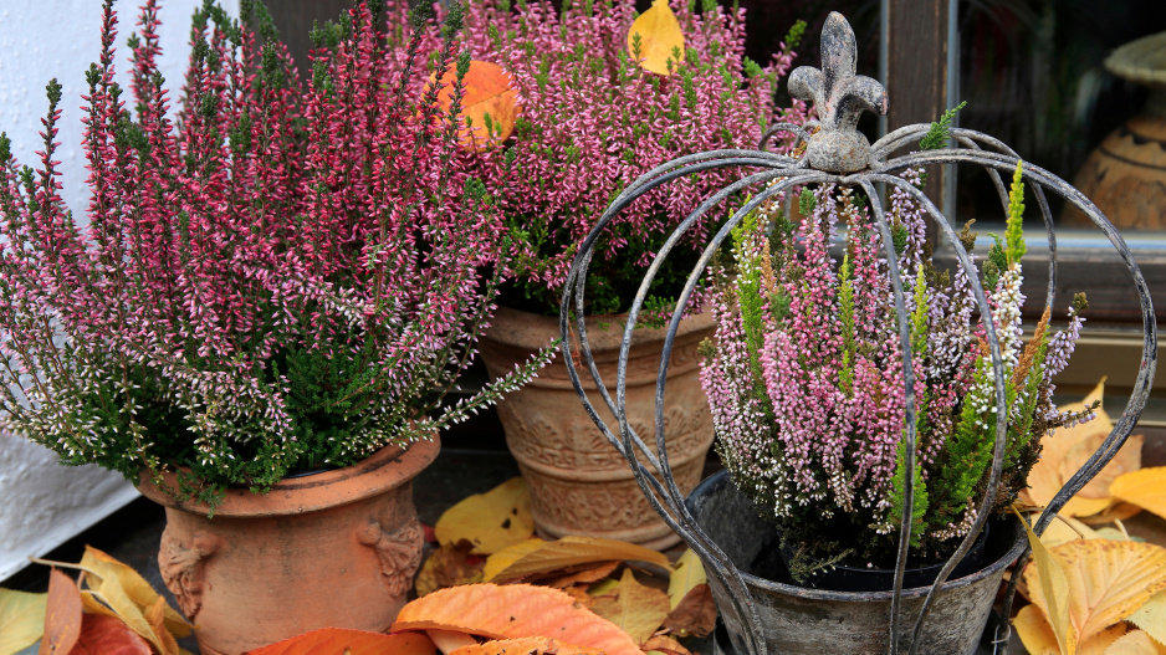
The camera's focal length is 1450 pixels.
| depth reading for the spot at (56, 44) | 0.93 m |
| lens-to-pot rim seen at (865, 594) distance | 0.69 m |
| the fallen leaf seen at (562, 557) range from camera | 0.89 m |
